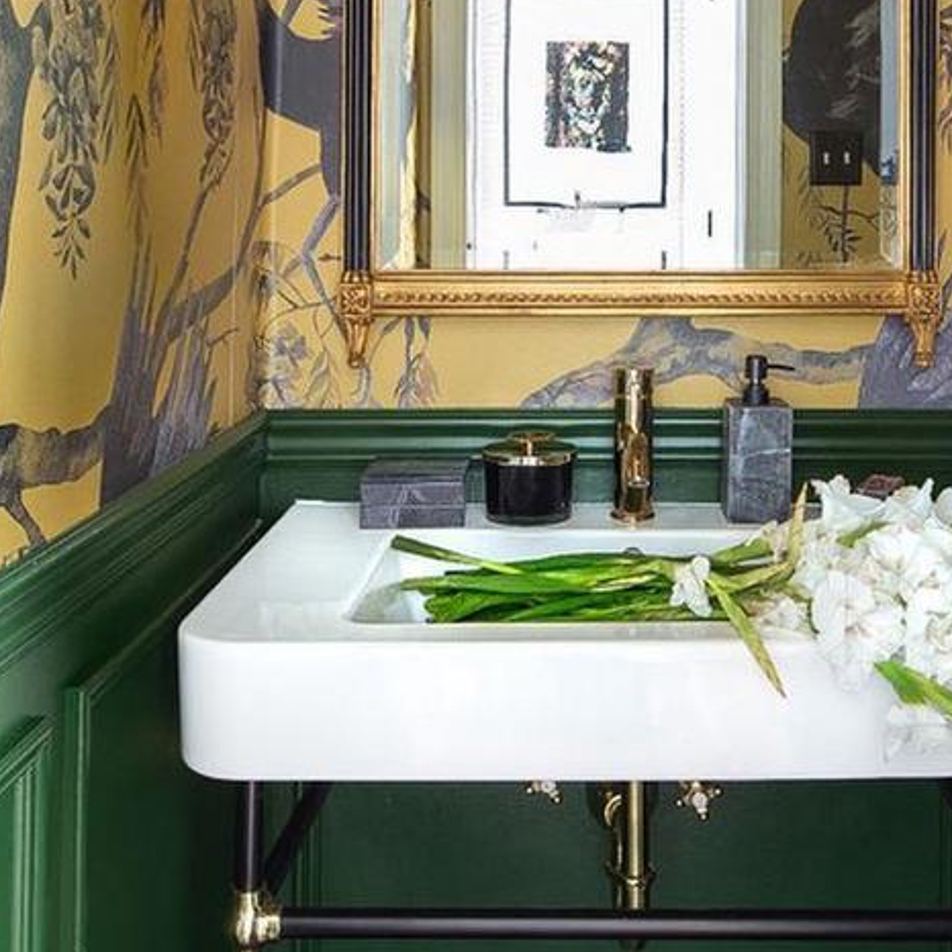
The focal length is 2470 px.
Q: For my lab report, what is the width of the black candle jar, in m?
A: 0.10 metres or so.
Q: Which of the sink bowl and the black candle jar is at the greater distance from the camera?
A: It would be the black candle jar.
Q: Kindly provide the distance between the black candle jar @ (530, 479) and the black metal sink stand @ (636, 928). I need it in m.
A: About 0.50 metres, straight-line.
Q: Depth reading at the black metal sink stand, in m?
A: That's 2.14 metres.
